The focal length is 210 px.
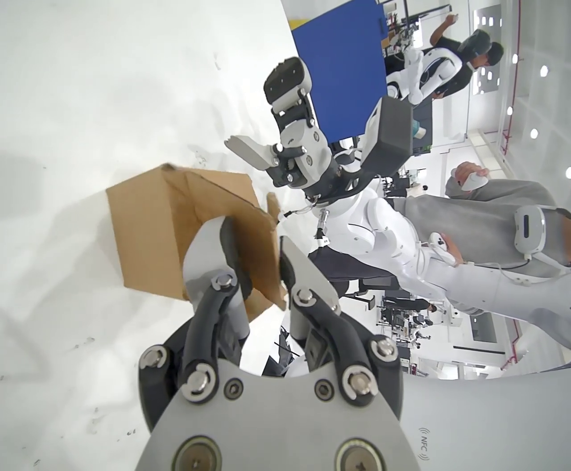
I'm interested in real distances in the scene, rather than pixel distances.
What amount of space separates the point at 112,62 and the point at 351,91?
49.93 inches

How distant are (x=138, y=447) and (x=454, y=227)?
0.93 metres

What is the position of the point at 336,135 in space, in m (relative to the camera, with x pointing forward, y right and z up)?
(1.272, 0.355, 0.631)

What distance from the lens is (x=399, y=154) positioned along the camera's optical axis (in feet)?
0.55

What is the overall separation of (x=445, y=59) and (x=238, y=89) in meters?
2.16

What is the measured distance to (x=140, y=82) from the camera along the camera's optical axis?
181 mm

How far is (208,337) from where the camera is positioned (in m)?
0.07

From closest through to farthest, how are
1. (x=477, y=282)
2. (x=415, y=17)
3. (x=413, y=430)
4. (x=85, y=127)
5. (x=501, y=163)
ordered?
1. (x=85, y=127)
2. (x=413, y=430)
3. (x=477, y=282)
4. (x=415, y=17)
5. (x=501, y=163)

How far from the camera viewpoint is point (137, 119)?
0.18 meters

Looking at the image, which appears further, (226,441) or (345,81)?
(345,81)

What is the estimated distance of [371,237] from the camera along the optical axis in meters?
0.32

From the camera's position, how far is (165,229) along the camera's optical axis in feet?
0.43

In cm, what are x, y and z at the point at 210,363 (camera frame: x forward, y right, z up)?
(6.3, -2.0, -3.7)

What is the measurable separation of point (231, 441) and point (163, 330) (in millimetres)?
180

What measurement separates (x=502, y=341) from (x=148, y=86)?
7.45 metres

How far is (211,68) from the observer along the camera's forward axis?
250 mm

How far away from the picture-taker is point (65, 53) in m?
0.13

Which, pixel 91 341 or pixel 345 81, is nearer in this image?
pixel 91 341

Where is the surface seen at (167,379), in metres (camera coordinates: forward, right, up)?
(0.065, -0.034, -0.044)

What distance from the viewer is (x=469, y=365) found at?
4684 millimetres

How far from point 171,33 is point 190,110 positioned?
0.08 m

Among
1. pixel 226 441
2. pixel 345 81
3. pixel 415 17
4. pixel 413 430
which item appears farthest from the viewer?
pixel 415 17

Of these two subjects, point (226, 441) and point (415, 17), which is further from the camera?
point (415, 17)
